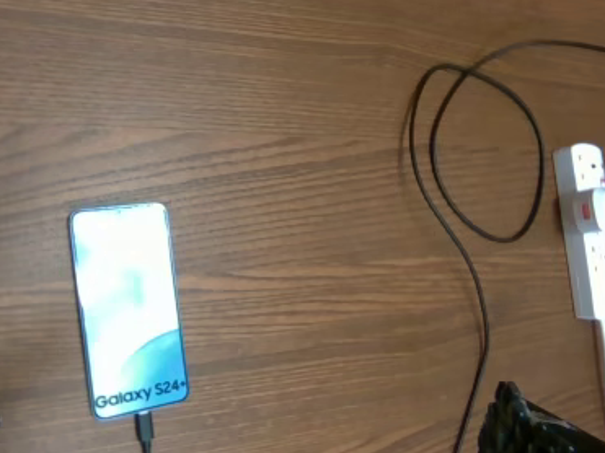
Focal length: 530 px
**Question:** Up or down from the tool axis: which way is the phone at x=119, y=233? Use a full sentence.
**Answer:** In gripper coordinates, the vertical direction toward the phone at x=119, y=233 is down.

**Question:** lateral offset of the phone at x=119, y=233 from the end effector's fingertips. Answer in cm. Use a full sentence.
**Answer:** Measured sideways from the fingers, the position of the phone at x=119, y=233 is 9.2 centimetres left.

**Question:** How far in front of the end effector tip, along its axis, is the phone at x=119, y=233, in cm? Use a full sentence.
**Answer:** Along where the gripper points, the separation between its tips and the phone at x=119, y=233 is 29.5 centimetres.

